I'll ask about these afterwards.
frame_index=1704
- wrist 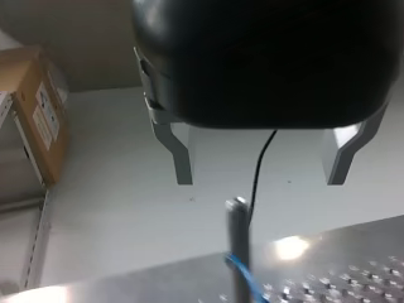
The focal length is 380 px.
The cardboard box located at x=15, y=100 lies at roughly 1.34 m from the camera.
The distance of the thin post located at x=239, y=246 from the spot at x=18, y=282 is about 1.23 m.
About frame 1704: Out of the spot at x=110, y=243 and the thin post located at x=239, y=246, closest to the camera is the thin post located at x=239, y=246.
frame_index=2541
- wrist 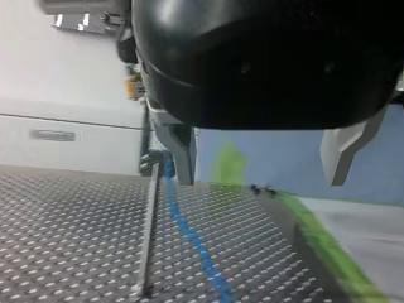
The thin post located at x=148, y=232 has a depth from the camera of 0.33 m.
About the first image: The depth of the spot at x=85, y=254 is 1.29 m.
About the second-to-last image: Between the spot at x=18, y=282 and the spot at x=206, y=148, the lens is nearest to the spot at x=18, y=282.
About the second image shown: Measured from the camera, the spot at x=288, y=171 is 0.97 m away.
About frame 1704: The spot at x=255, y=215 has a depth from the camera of 1.37 m.
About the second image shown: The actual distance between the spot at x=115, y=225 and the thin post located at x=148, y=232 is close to 0.16 m.
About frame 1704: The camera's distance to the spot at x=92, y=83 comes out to 2.33 m.
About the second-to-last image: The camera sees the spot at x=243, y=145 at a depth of 1.76 m.
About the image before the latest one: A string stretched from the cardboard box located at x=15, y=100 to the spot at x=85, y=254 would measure 0.56 m.
